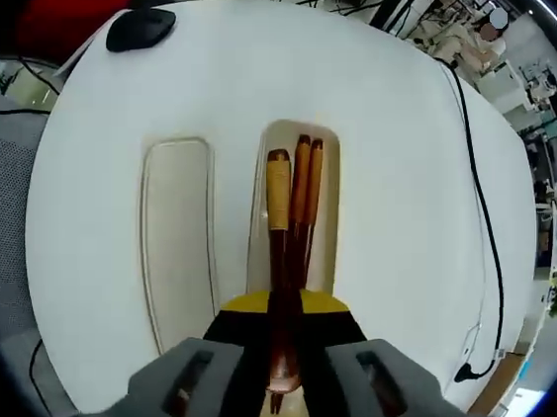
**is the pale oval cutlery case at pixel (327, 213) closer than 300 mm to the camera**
yes

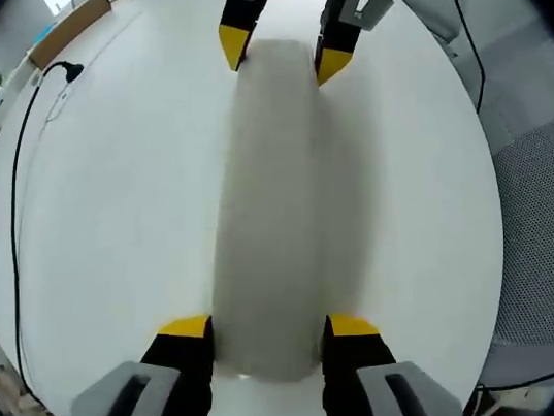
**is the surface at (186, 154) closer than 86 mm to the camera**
no

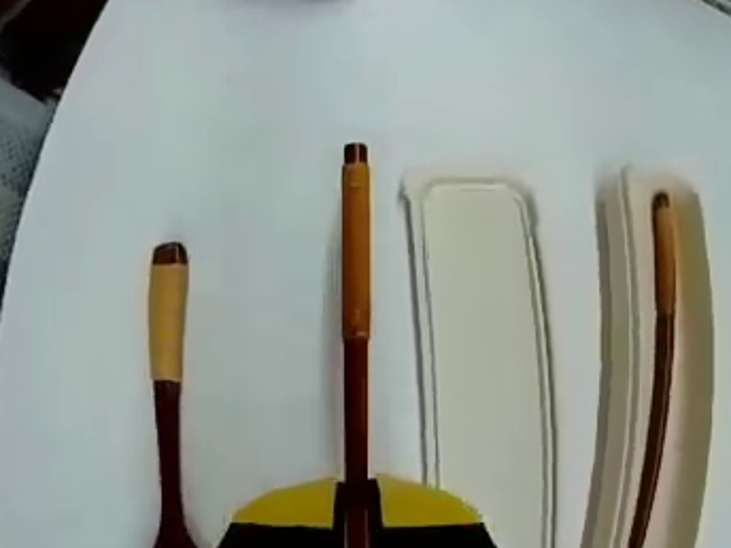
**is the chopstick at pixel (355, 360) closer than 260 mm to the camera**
yes

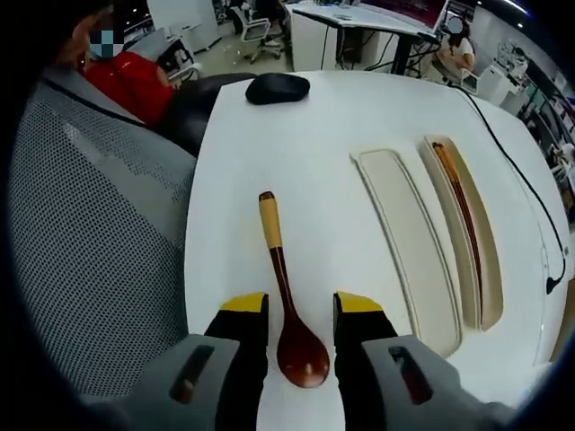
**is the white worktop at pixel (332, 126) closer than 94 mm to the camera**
no

